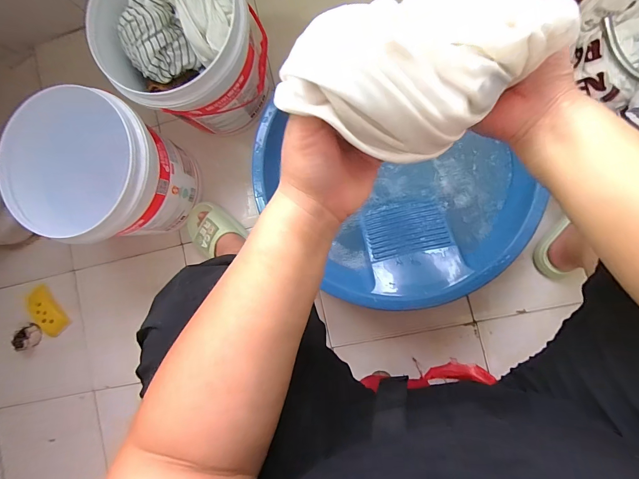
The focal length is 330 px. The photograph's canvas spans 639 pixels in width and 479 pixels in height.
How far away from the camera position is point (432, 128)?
0.207 meters

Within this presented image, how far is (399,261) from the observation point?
1.957 feet

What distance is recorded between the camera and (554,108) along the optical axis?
24.9 centimetres

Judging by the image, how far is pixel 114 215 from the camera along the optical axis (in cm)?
54.0

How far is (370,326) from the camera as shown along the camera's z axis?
731mm

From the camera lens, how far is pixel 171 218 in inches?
28.07

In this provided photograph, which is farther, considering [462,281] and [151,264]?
[151,264]

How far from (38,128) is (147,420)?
0.687m

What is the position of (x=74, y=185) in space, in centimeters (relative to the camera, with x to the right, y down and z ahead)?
(-53.1, -11.7, 70.2)

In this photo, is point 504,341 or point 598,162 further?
point 504,341

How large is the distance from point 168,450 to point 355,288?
1.313 feet

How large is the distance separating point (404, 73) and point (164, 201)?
584mm

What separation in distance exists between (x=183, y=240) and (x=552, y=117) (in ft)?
2.468

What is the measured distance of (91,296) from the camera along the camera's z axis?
86.2cm

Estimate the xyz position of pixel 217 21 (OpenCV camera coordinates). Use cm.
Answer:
(-17.6, -37.5, 55.7)

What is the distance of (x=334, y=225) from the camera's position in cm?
24.4

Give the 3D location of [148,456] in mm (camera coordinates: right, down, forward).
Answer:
(-111, 140, 214)

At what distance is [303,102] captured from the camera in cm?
18.9

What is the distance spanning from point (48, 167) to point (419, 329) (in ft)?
2.735

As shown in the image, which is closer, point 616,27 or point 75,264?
point 616,27

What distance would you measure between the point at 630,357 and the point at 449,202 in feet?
1.200

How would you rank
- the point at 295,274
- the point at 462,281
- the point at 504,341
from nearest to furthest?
the point at 295,274
the point at 462,281
the point at 504,341

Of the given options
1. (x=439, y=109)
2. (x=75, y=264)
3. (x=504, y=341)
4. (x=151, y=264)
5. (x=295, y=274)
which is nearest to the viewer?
(x=439, y=109)
